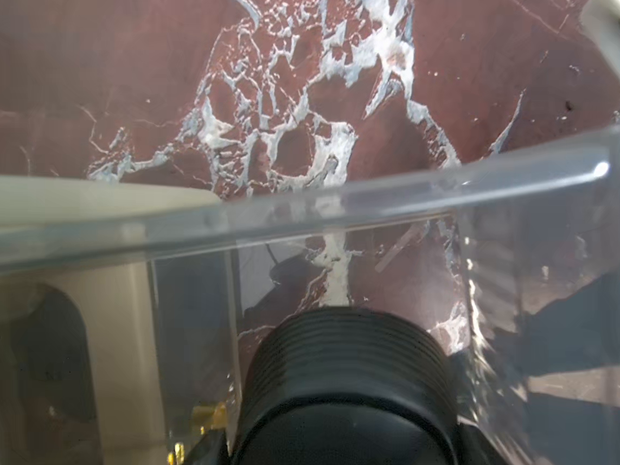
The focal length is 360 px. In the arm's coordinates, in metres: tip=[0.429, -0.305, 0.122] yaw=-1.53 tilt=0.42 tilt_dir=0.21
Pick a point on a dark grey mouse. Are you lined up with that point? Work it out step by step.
Dark grey mouse: pixel (347, 419)
Spot straight below the gripper: (339, 441)
Error right in the image ~ 0.003 m
Error up in the image ~ 0.016 m
Image right, in the arm's axes = (cos(yaw), sin(yaw)) = (cos(-1.53), sin(-1.53)) = (0.041, -0.999)
Image up, in the arm's axes = (-sin(yaw), cos(yaw)) = (0.999, 0.041)
Move = error right * image right + error up * image up = 0.003 * (0.041, -0.999) + 0.016 * (0.999, 0.041) = (0.016, -0.002) m
New position = tip + move = (0.429, -0.305) + (0.016, -0.002) = (0.445, -0.307) m
Length of the move = sqrt(0.016**2 + (-0.002)**2) = 0.016 m
Lined up (within 0.02 m)? 0.016 < 0.02, so yes
